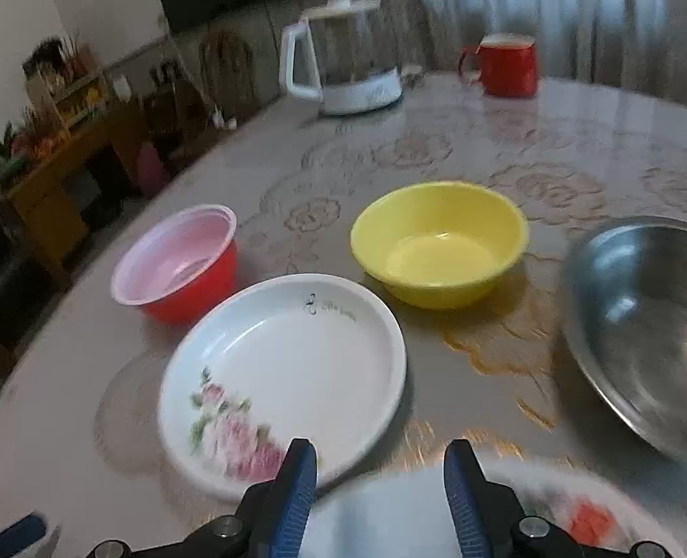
- What's the depth to point (426, 211), in centimetres? No need to be exact.
- About 30 centimetres.
- Of point (75, 123) and point (595, 464), which one is farther from the camera?
- That would be point (75, 123).
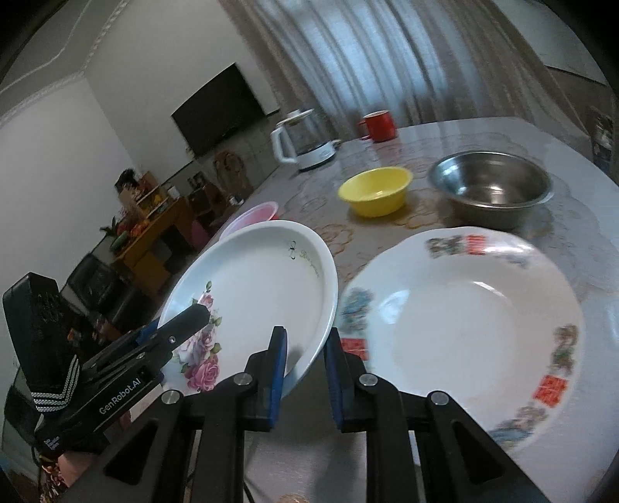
- What's the depth to point (250, 167), in centimetres? No need to be exact.
- About 221 centimetres.
- Of point (200, 396) and point (399, 112), which one is farther from the camera?
- That would be point (399, 112).
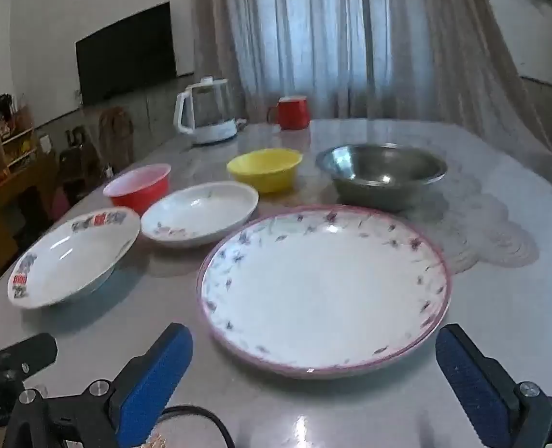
- What's the depth to point (452, 31), in centimetres? No need to be exact.
- About 134 centimetres.
- Of point (393, 168) and point (267, 11), which one is farther from the camera?
- That would be point (267, 11).
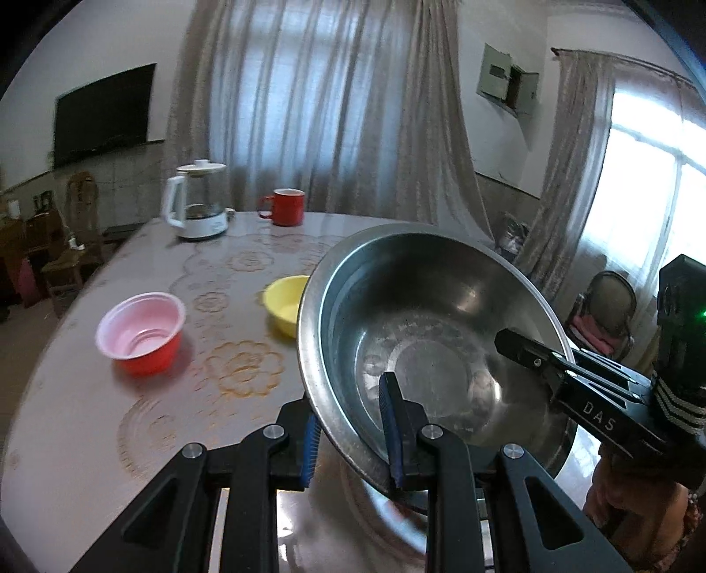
- What's the depth to point (505, 380), in centimetres? No need to be exact.
- About 17 centimetres.
- Of point (429, 357) and point (280, 89), which one is farther from the camera?
- That would be point (280, 89).
